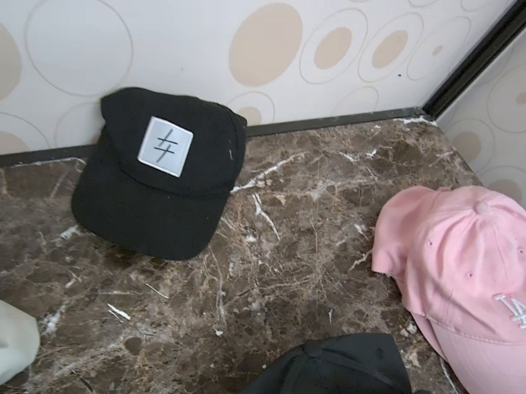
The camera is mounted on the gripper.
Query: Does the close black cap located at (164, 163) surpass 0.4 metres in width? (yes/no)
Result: no
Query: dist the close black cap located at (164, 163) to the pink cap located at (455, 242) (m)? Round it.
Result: 0.34
